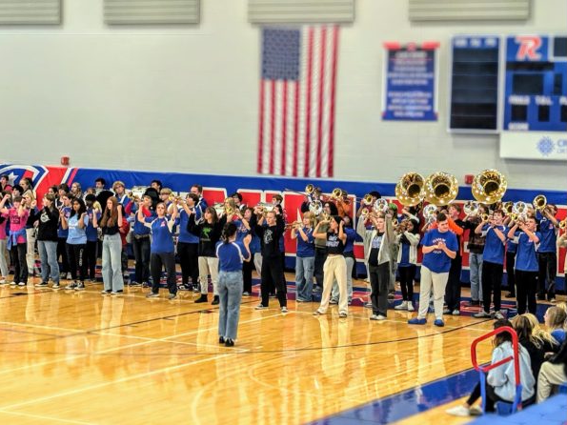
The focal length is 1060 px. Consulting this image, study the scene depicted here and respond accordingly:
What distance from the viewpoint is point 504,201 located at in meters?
21.4

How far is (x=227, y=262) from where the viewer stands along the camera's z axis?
578 inches

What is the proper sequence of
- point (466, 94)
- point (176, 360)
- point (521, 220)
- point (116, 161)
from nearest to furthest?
point (176, 360) → point (521, 220) → point (466, 94) → point (116, 161)

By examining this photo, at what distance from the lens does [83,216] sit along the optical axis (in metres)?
20.5

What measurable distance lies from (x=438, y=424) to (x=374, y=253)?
6.76 metres

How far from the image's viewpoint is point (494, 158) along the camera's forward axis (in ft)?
71.1

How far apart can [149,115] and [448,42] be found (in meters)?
7.47

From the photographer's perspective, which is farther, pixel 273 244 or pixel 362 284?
pixel 362 284

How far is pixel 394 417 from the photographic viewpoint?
11226 millimetres

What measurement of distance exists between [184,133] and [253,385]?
504 inches

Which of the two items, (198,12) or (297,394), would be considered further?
(198,12)

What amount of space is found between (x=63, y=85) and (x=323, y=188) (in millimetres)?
7444

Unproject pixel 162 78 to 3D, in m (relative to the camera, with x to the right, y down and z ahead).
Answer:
(-2.84, -3.14, 24.89)

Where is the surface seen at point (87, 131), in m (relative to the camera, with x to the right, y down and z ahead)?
(-4.79, -1.99, 25.89)

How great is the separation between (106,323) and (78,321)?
0.49 m

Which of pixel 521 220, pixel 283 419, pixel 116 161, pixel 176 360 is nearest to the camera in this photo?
pixel 283 419

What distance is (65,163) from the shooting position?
2599 cm

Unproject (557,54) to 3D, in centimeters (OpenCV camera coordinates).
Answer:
(527, -303, 2034)

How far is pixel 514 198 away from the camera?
837 inches

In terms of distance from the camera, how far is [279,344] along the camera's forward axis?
15.4 metres

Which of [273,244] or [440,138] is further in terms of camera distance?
[440,138]

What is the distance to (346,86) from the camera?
75.7ft

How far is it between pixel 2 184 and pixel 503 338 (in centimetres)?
1682
